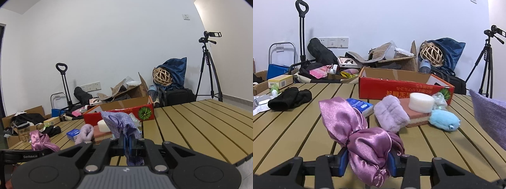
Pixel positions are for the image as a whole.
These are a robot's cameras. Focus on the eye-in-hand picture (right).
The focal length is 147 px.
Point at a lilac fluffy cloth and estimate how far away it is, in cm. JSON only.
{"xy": [391, 113], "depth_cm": 28.9}
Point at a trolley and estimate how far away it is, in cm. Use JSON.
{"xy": [302, 13], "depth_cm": 75.1}
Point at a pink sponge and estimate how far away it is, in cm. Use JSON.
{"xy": [416, 114], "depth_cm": 31.6}
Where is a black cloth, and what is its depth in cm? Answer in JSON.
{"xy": [290, 99], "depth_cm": 36.6}
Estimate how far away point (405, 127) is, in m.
0.32
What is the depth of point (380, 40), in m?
1.08
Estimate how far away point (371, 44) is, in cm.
109.6
